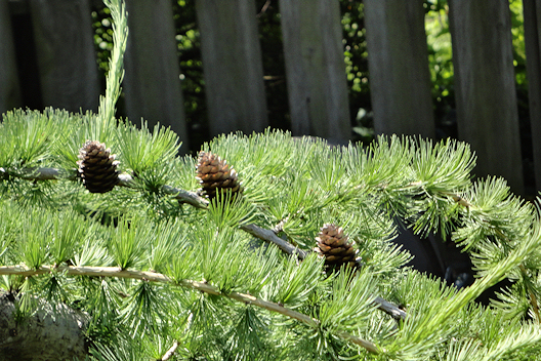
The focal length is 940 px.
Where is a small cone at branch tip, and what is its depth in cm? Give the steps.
Position in the image: (97, 167)
Edges: (89, 139), (105, 192)
Size in the image = √((105 − 89)² + (192 − 139)²) = 55 px
Real size ≈ 3.0 cm
Distance from the camera = focal length × real size / size in the image = 940 × 3.0 / 55 = 51.3 cm
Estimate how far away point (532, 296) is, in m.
0.547
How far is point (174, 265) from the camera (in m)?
0.434
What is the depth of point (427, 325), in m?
0.414
